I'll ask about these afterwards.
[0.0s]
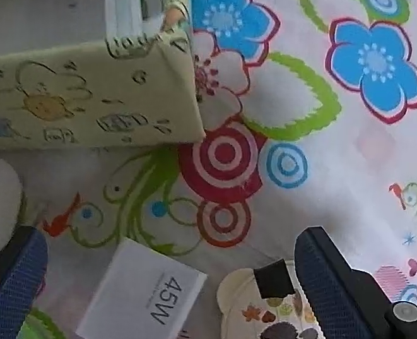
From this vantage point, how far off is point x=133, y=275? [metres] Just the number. 0.18
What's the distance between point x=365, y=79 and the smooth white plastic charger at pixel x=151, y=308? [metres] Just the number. 0.20
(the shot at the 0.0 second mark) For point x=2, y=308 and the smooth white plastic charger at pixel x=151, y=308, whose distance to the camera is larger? smooth white plastic charger at pixel x=151, y=308
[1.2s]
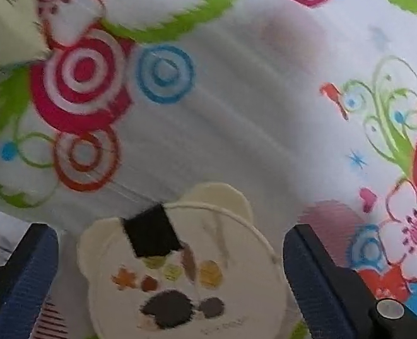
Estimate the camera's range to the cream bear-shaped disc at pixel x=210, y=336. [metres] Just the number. 0.14
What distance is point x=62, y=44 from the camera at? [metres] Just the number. 0.16
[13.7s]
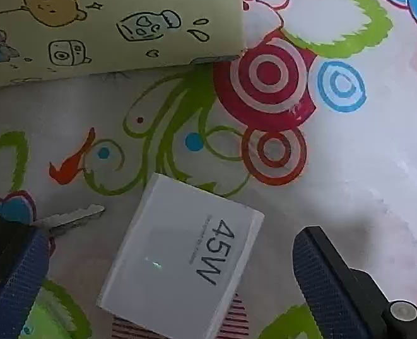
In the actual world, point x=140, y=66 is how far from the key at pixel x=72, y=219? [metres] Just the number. 0.07
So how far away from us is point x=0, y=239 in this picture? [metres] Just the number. 0.16
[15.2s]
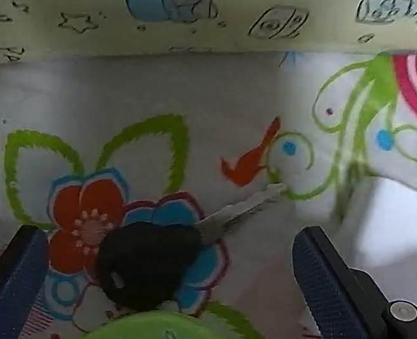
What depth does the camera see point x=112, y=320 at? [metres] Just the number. 0.13
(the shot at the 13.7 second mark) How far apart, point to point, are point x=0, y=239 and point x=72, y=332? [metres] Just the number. 0.05
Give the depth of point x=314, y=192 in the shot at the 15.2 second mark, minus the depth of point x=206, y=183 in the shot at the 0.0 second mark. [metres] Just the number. -0.08
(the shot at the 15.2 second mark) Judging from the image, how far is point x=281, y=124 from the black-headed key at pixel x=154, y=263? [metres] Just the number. 0.07
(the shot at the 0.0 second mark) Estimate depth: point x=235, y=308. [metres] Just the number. 0.19
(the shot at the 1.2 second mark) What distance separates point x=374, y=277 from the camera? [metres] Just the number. 0.15
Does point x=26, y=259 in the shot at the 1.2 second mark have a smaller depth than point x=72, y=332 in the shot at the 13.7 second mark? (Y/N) Y
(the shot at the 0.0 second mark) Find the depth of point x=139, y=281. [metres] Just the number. 0.18
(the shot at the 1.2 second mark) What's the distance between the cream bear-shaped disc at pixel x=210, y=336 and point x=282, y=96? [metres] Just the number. 0.10
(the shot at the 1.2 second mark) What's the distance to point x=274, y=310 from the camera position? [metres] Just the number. 0.14
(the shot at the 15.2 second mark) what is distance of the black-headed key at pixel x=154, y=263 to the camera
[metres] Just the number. 0.14
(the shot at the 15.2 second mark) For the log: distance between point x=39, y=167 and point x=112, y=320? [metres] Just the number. 0.07
